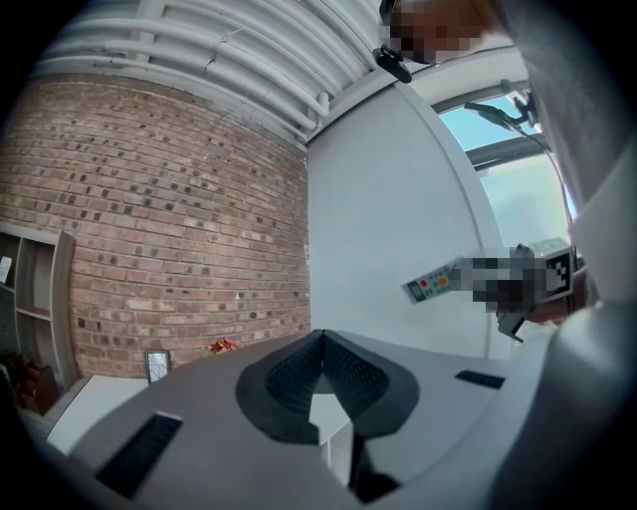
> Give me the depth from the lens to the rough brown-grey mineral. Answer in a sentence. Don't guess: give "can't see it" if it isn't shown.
can't see it
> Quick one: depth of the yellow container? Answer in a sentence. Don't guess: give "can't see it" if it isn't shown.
can't see it
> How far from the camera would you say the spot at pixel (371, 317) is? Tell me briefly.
Looks like 77.9 centimeters.
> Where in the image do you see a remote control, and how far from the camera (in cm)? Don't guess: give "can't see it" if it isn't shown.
(430, 285), 23.5 centimeters
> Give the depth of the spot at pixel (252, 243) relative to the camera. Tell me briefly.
87.3 centimeters from the camera.
